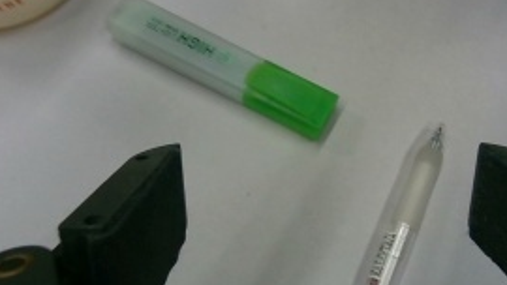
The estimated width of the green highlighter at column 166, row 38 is 0.9 inches.
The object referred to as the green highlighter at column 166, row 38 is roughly 4.7 inches long.
